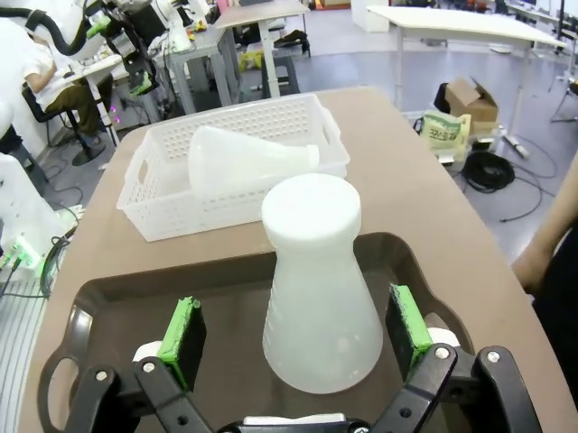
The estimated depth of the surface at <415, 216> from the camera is 39 cm.
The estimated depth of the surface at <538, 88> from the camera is 276 cm.
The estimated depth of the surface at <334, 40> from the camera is 427 cm.
